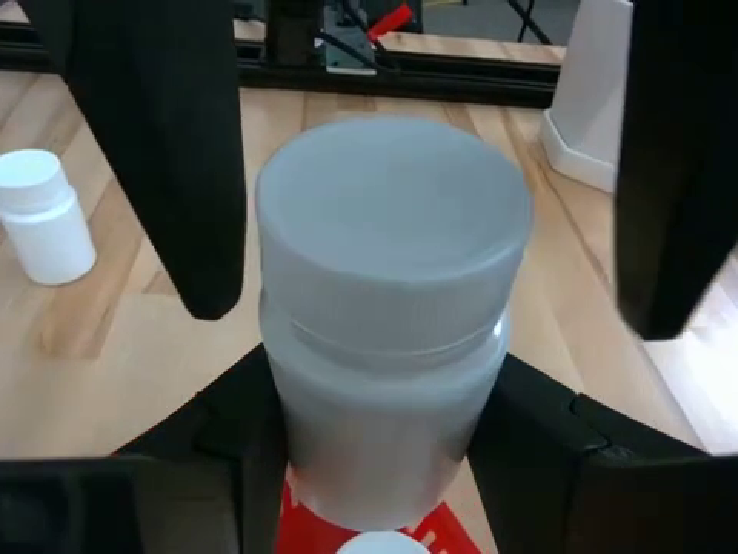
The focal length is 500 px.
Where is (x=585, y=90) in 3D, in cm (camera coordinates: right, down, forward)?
(16.8, -14.6, 40.0)

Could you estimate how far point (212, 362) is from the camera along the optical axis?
0.859 ft

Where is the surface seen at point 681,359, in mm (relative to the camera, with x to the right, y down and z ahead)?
(185, 49, 309)

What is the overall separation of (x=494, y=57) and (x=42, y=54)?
47.8cm

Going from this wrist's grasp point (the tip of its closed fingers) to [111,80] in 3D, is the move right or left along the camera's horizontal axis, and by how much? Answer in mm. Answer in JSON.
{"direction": "left", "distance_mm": 32}

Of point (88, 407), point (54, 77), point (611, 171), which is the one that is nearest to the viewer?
point (88, 407)

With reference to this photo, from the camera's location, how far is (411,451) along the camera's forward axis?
0.240ft

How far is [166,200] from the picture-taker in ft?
0.20

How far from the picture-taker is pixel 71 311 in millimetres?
271

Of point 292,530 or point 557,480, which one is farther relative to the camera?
point 292,530

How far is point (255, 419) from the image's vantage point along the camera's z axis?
0.07 m

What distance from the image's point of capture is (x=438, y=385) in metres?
0.06

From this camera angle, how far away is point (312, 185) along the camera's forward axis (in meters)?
0.06

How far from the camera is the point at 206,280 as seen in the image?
0.222ft

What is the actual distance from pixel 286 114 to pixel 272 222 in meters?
0.43

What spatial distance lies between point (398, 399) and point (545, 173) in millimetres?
417

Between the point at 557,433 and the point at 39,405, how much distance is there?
0.25 m

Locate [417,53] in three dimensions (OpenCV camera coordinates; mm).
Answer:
(52, -243, 546)

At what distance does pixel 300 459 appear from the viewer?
8.3cm

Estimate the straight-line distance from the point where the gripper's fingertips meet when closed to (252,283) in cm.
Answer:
20.9

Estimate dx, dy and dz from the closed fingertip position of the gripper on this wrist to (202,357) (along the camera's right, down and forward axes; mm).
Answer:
(-93, 25, 154)

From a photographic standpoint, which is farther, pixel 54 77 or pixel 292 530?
pixel 54 77

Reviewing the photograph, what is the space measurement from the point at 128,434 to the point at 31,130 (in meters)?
0.30

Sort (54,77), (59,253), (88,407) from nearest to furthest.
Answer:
(88,407)
(59,253)
(54,77)

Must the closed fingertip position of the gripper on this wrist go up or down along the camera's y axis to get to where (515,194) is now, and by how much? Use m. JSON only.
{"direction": "up", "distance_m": 0.028}

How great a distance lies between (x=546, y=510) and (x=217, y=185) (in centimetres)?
6.4
